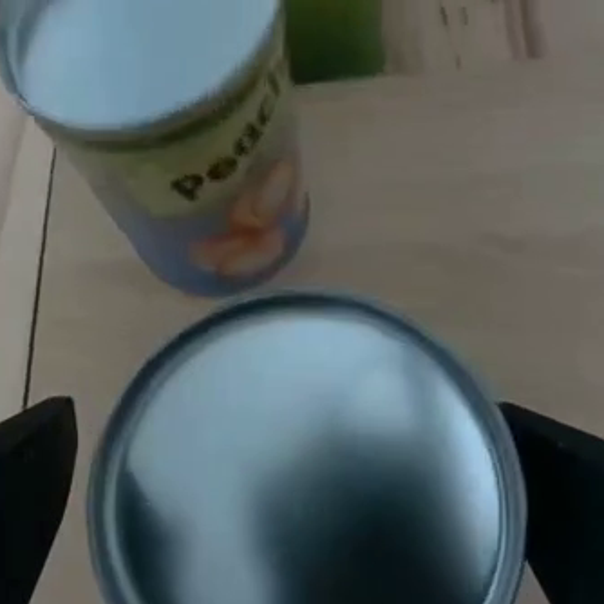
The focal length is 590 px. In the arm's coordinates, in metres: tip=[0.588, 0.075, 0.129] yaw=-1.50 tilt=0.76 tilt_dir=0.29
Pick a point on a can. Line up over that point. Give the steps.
Can: pixel (306, 494)
Spot straight below the gripper: (295, 433)
Error right in the image ≈ 0.003 m
Error up in the image ≈ -0.013 m
Image right, in the arm's axes = (cos(yaw), sin(yaw)) = (cos(-1.50), sin(-1.50)) = (0.071, -0.997)
Image up, in the arm's axes = (-sin(yaw), cos(yaw)) = (0.997, 0.071)
Move = error right × image right + error up × image up = 0.003 × (0.071, -0.997) + (-0.013) × (0.997, 0.071) = (-0.013, -0.004) m
New position = tip + move = (0.588, 0.075) + (-0.013, -0.004) = (0.575, 0.071) m
Distance to move = √((-0.013)² + (-0.004)²) = 0.014 m
Lined up already (within 0.02 m)? 0.014 < 0.02, so yes
